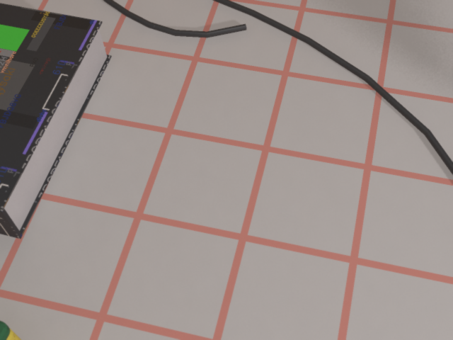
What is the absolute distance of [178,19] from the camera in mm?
369

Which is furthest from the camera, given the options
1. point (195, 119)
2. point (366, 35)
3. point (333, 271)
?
point (366, 35)

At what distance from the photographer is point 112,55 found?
13.98 inches

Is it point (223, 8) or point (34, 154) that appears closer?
point (34, 154)

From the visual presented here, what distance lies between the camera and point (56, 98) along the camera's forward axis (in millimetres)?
305

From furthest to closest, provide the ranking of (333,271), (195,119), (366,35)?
(366,35) > (195,119) > (333,271)

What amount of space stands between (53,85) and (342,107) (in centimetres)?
14.8

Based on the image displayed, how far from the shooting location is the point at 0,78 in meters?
0.313

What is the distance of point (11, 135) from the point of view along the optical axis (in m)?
0.293

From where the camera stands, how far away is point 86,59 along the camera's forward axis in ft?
1.076

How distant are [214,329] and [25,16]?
19.4 centimetres

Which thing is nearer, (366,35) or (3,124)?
(3,124)

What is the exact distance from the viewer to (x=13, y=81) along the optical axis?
311 mm

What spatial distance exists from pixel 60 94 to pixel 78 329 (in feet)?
0.368

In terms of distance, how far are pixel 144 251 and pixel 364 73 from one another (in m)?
0.150

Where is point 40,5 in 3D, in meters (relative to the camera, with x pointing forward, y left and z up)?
(0.379, 0.112, 0.099)

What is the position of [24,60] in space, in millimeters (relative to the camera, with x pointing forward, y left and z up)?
(319, 102, 55)

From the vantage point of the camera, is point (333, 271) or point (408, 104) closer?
point (333, 271)

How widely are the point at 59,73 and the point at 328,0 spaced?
164 millimetres

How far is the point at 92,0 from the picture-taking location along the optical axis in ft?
1.247

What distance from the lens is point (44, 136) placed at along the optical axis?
0.984ft

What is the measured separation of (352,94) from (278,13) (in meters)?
0.072

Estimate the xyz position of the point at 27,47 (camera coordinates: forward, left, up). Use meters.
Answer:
(0.324, 0.103, 0.063)
